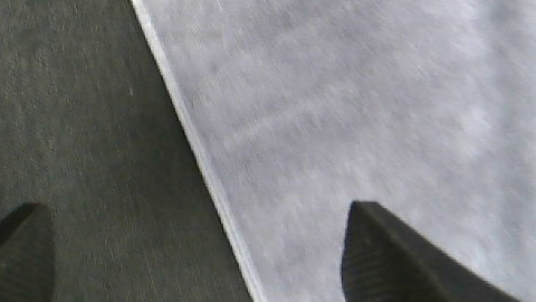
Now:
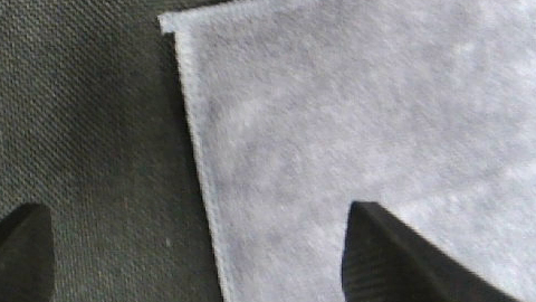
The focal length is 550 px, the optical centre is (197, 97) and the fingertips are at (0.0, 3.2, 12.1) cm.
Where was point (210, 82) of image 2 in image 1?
out of view
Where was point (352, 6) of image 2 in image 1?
out of view
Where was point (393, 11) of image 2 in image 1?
out of view
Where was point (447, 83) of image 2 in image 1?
out of view
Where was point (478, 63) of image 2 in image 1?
out of view
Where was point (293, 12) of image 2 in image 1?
out of view
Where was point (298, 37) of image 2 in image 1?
out of view
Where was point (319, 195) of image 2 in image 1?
[241, 26]
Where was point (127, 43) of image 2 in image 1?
out of view
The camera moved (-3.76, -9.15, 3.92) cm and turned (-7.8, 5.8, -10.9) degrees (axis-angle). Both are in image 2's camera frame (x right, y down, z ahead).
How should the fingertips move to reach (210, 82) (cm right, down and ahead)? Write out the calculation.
Same point in image 1: out of view, so can't triangulate
Depth ~ 18.0 cm
Right of the camera = (x - centre x) * depth / focal length = (210 - 197) * 18.0 / 550 = 0.4 cm
Down from the camera = (y - centre y) * depth / focal length = (82 - 97) * 18.0 / 550 = -0.5 cm
Offset = (right, down, depth) - fingertips = (0.4, -0.5, 18.0) - (0.0, 3.2, 12.1) = (0.4, -3.7, 5.9) cm
Between the fingers? no
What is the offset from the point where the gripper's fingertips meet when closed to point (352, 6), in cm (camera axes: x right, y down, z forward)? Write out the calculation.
Same point in image 1: out of view, so can't triangulate
Depth ~ 17.8 cm
Right of the camera = (x - centre x) * depth / focal length = (352 - 197) * 17.8 / 550 = 5.0 cm
Down from the camera = (y - centre y) * depth / focal length = (6 - 97) * 17.8 / 550 = -2.9 cm
Offset = (right, down, depth) - fingertips = (5.0, -2.9, 17.8) - (0.0, 3.2, 12.1) = (5.0, -6.1, 5.7) cm
Between the fingers? no
